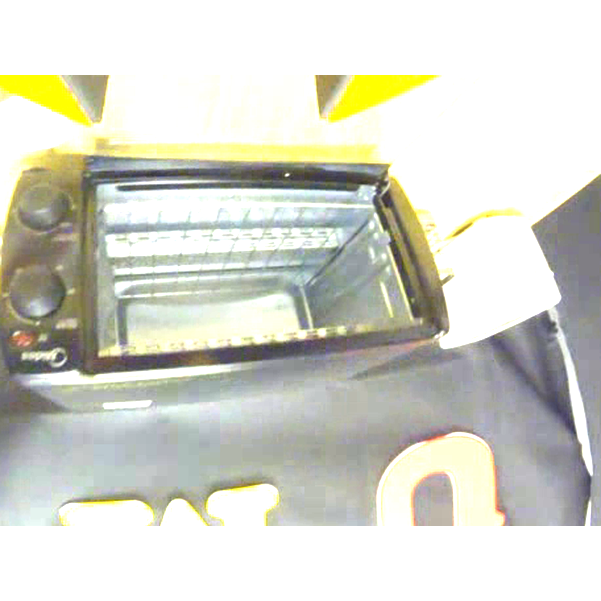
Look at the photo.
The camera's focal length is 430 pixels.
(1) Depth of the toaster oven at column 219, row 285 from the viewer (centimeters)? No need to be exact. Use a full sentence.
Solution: The range from the camera to the toaster oven at column 219, row 285 is 50 centimetres.
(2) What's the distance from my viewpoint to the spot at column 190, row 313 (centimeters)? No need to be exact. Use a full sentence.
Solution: The camera's distance to the spot at column 190, row 313 comes out to 49 centimetres.
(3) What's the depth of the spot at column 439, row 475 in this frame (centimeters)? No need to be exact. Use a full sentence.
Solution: Relative to the camera, the spot at column 439, row 475 sits at a depth of 69 centimetres.
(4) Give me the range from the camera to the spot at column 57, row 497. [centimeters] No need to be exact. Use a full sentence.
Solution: The spot at column 57, row 497 is at a depth of 49 centimetres.
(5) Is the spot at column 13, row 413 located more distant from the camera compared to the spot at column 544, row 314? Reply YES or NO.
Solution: NO
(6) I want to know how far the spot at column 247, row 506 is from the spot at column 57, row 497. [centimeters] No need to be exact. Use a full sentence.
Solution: The 3D distance between the spot at column 247, row 506 and the spot at column 57, row 497 comes to 29 centimetres.
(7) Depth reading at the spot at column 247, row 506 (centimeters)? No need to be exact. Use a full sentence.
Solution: In this image, the depth of the spot at column 247, row 506 is roughly 58 centimetres.
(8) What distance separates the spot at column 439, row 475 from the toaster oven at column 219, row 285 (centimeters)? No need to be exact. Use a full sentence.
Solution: The 3D distance between the spot at column 439, row 475 and the toaster oven at column 219, row 285 comes to 57 centimetres.
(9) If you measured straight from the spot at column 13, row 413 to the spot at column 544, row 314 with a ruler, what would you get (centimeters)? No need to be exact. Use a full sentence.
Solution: The segment joining the spot at column 13, row 413 and the spot at column 544, row 314 has a length of 110 centimetres.
